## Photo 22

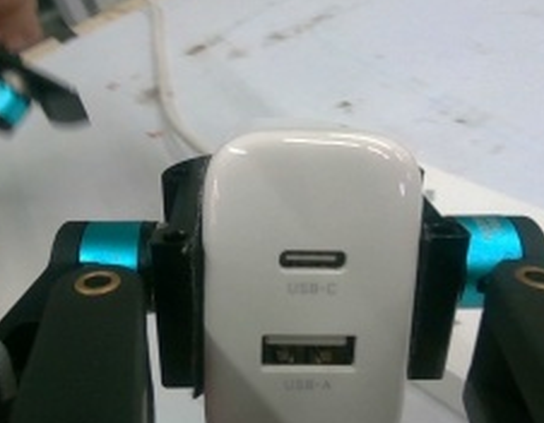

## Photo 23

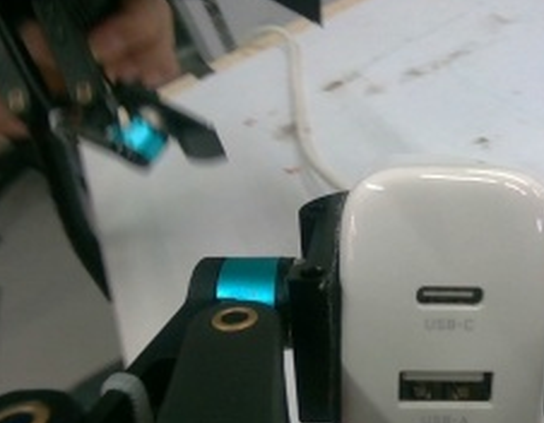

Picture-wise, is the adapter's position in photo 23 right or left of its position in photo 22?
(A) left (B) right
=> B
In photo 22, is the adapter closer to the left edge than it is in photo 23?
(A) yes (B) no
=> A
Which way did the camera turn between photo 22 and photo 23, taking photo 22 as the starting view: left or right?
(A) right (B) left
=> B
